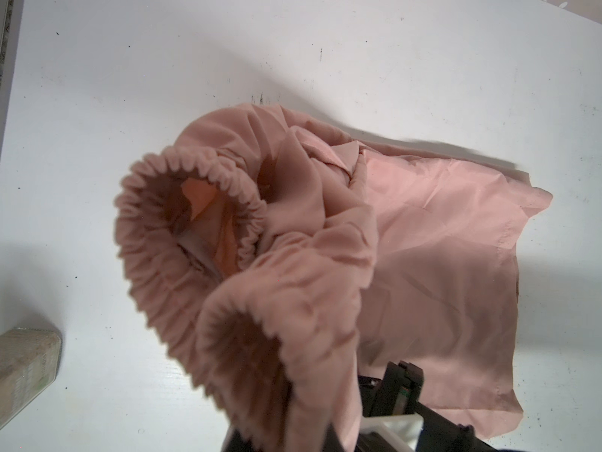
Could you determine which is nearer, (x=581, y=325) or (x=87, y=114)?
(x=87, y=114)

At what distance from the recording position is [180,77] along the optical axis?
25.4cm

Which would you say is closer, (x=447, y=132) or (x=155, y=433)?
(x=155, y=433)

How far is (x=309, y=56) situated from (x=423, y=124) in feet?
0.53

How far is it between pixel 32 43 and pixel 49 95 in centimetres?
4.7

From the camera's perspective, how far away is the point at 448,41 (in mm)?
337

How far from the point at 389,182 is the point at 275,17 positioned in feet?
0.71

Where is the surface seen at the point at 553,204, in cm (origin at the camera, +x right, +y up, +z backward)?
(35.3, 2.9, -38.8)

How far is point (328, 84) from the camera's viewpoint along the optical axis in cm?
29.7

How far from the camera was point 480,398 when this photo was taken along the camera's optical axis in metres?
0.35

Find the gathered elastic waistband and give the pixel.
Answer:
[171, 242]

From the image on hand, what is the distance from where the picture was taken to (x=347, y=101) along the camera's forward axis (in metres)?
0.30

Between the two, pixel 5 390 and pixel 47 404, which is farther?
pixel 47 404

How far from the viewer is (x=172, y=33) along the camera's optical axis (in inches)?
9.87

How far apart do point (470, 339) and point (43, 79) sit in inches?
21.56

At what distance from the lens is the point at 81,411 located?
0.787ft

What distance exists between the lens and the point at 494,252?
1.187 feet

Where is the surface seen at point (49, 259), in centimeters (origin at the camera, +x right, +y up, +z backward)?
(-24.5, -3.1, -22.8)
